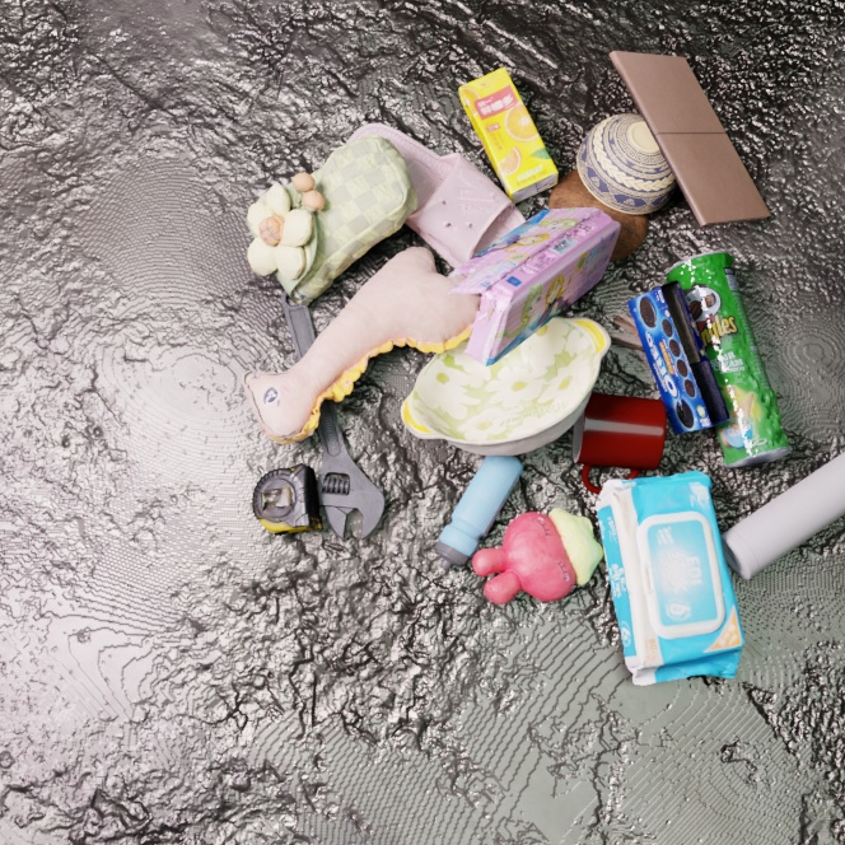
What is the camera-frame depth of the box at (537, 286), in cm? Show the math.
Edges: (469, 338), (619, 231)
True span across the line of sight ≈ 18.3 cm
Apparent span = √((619 - 469)² + (338 - 231)²) = 184 px
Focal length ≈ 1170 px
Distance = focal length · true span / apparent span = 1170 · 18.3 / 184 = 116.4 cm
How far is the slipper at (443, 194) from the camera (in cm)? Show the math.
Edges: (369, 123), (489, 245)
True span across the line of sight ≈ 18.0 cm
Apparent span = √((489 - 369)² + (245 - 123)²) = 171 px
Distance = focal length · true span / apparent span = 1170 · 18.0 / 171 = 123.2 cm
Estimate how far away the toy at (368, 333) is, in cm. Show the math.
Edges: (264, 432), (453, 278)
True span across the line of sight ≈ 24.3 cm
Apparent span = √((453 - 264)² + (432 - 278)²) = 244 px
Distance = focal length · true span / apparent span = 1170 · 24.3 / 244 = 116.5 cm
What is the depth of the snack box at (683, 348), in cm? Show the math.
Edges: (650, 289), (703, 429)
True span across the line of sight ≈ 15.3 cm
Apparent span = √((703 - 650)² + (429 - 289)²) = 150 px
Distance = focal length · true span / apparent span = 1170 · 15.3 / 150 = 119.3 cm
